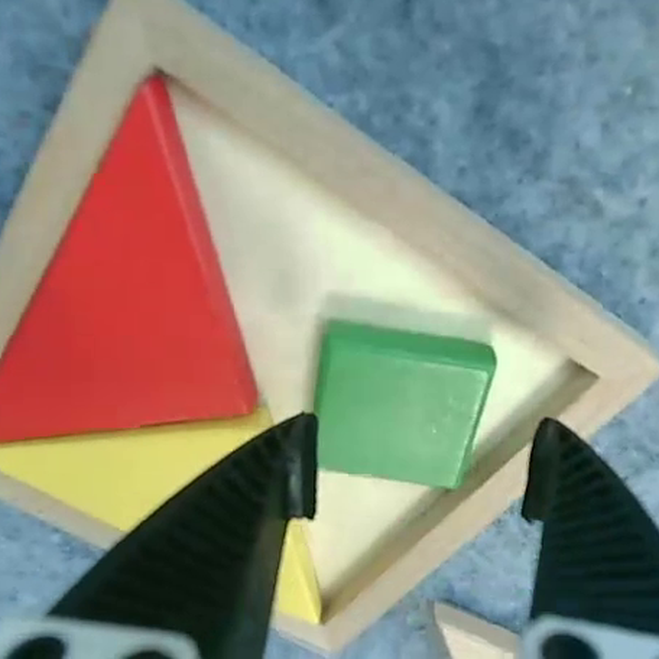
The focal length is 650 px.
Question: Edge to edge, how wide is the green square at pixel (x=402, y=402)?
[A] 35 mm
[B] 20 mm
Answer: [A] 35 mm

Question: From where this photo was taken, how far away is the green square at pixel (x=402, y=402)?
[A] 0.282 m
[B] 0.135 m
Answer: [B] 0.135 m

